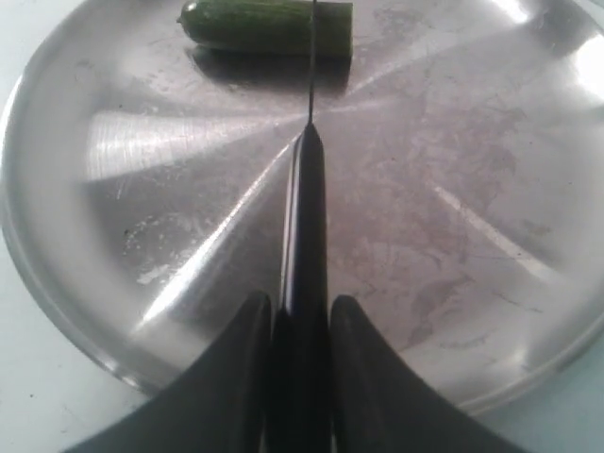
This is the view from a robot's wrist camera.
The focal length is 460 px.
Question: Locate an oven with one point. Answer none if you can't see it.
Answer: none

